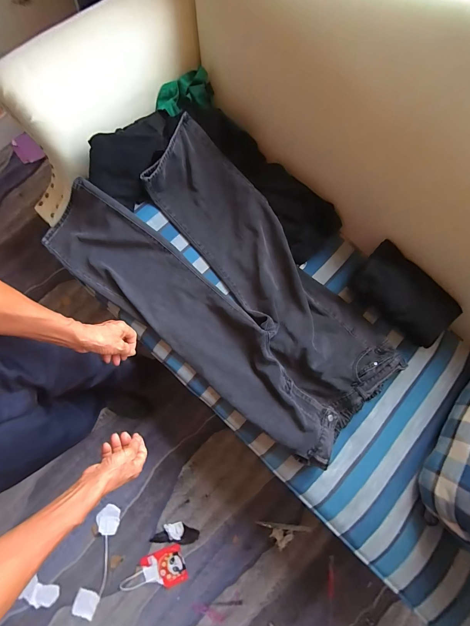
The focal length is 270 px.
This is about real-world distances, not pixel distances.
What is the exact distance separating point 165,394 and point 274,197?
2.734 ft

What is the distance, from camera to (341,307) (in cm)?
77.1

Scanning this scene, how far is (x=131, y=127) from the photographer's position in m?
0.714

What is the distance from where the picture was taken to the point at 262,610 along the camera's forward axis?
979 mm

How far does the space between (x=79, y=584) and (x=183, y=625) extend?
399 millimetres

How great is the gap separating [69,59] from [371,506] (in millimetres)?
1321

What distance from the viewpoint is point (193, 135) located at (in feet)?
2.479

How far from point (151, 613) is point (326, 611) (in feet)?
2.079

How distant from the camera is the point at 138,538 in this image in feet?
3.329

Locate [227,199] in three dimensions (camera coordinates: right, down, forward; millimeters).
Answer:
(-24, -343, 806)

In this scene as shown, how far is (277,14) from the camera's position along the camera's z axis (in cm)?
70.9

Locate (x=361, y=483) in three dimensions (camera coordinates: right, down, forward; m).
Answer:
(0.329, 0.443, 0.696)

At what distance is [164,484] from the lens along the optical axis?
1.048 meters

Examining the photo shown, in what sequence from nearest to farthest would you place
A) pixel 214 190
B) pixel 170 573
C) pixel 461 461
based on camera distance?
pixel 461 461, pixel 214 190, pixel 170 573

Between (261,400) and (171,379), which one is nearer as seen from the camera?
(261,400)

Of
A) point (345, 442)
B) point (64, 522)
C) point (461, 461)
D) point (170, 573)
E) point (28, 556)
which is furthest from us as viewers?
point (170, 573)

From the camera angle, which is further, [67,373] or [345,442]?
[345,442]

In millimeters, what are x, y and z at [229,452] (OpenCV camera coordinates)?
(-24, 557, 1067)

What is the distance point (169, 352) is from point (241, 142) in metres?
0.622

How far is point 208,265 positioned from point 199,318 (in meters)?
0.162

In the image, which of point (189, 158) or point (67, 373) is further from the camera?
point (189, 158)

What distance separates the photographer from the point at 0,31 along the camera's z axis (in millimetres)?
926

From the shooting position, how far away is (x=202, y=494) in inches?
41.23
